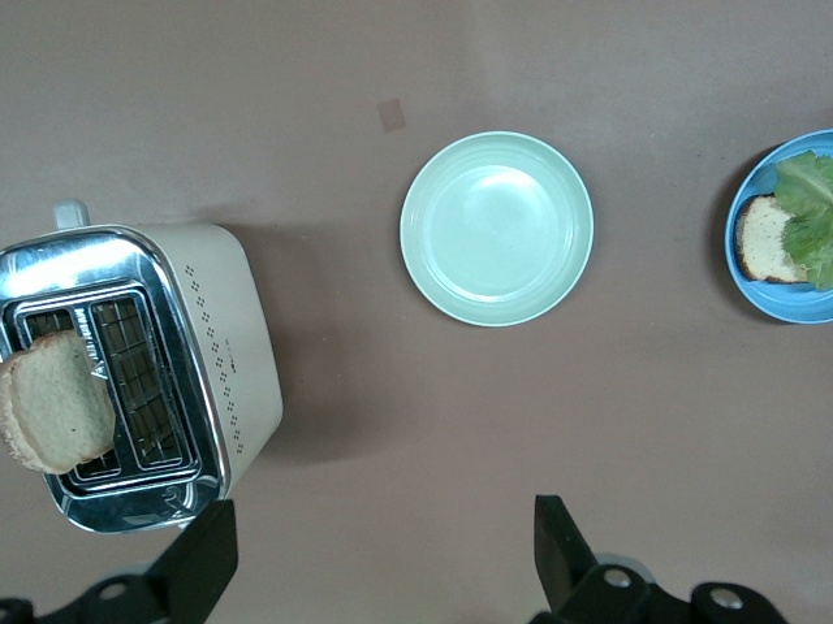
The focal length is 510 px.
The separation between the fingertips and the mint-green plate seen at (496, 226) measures 41.3 centimeters.
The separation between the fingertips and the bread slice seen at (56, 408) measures 33.7 centimeters.
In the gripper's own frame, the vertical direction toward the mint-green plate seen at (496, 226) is up.
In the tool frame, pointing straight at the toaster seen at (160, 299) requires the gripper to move up.
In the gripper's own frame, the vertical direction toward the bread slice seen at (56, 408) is down.
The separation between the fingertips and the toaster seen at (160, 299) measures 29.0 centimeters.
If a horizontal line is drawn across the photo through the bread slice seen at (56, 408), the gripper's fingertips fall below it.
